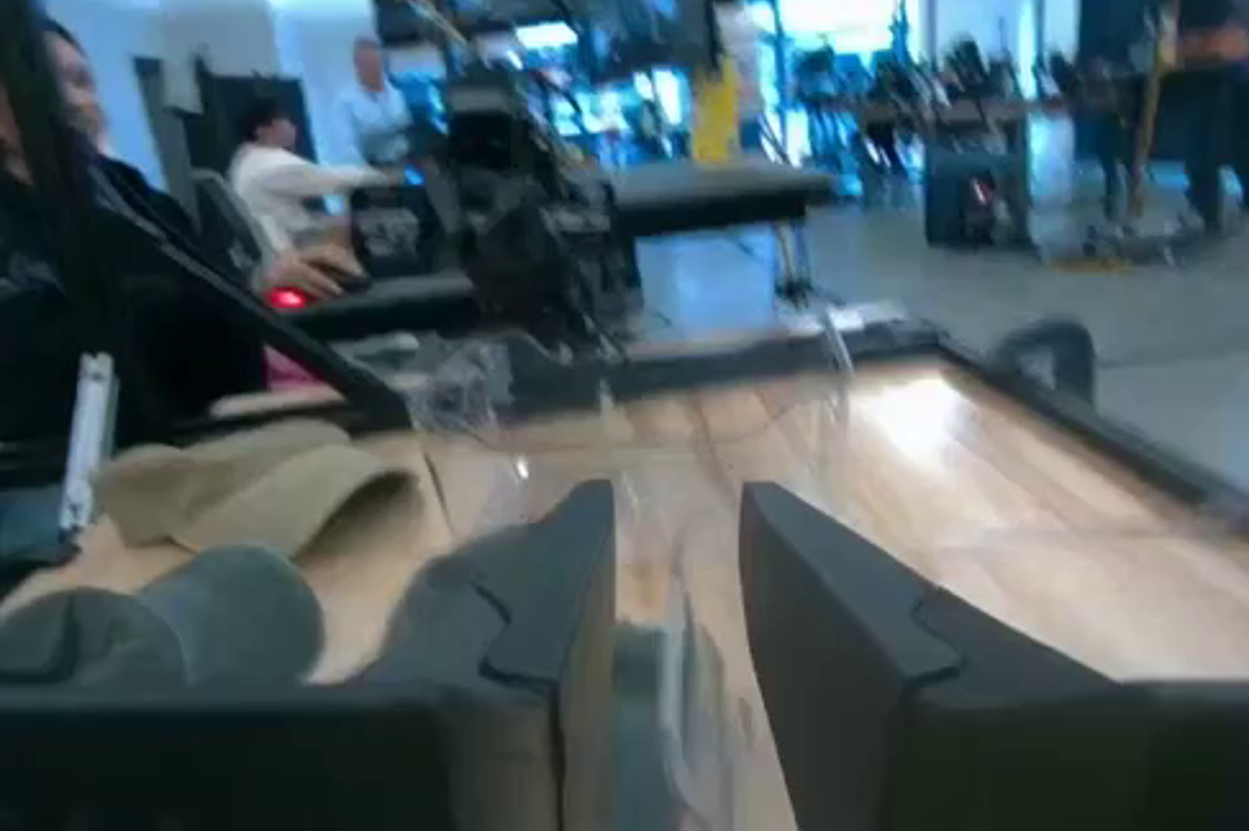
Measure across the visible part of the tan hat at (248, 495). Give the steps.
Physical size: about 21.4 cm
Edges: (114, 520), (404, 468)
Size in pixels = sqrt((404 - 114)^2 + (520 - 468)^2) = 295 px
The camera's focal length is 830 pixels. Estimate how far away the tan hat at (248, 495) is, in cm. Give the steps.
Depth = focal length * physical size / size in pixels = 830 * 21.4 / 295 = 60.2 cm
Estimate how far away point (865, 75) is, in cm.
465.6
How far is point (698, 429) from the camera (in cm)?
68.0
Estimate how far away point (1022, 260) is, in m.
4.203
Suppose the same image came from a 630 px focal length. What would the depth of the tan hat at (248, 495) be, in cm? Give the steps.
Depth = focal length * physical size / size in pixels = 630 * 21.4 / 295 = 45.7 cm
